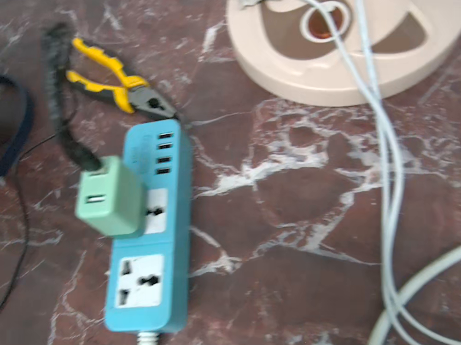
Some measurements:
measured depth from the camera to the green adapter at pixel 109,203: 19.2 cm
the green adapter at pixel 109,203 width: 4.5 cm
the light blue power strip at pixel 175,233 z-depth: 23.1 cm
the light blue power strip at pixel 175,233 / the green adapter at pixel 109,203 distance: 5.4 cm
